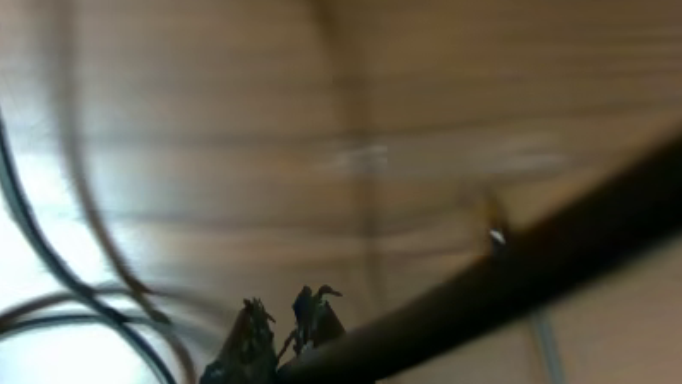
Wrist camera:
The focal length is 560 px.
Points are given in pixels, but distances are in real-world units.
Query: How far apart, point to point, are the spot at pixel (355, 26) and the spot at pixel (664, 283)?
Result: Approx. 18.8 centimeters
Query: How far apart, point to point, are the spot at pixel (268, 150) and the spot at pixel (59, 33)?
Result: Approx. 6.8 centimeters
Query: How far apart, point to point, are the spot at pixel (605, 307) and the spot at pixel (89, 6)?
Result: Approx. 23.6 centimeters
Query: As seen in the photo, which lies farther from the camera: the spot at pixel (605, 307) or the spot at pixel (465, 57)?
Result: The spot at pixel (605, 307)
